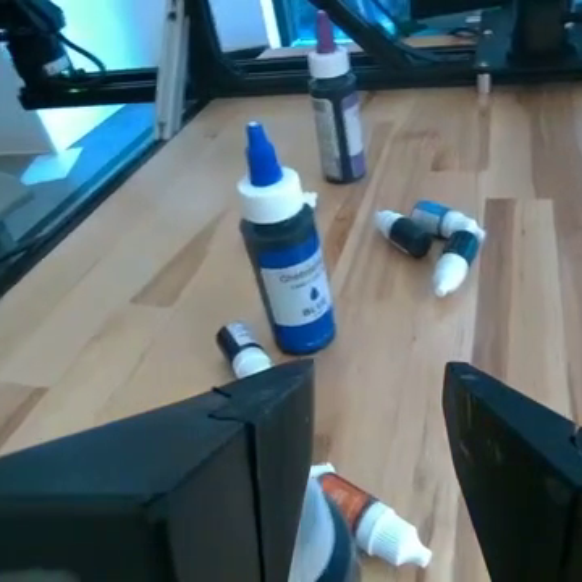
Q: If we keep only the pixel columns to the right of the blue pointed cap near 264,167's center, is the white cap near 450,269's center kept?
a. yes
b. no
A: a. yes
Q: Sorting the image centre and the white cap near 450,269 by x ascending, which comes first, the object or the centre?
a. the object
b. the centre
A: b. the centre
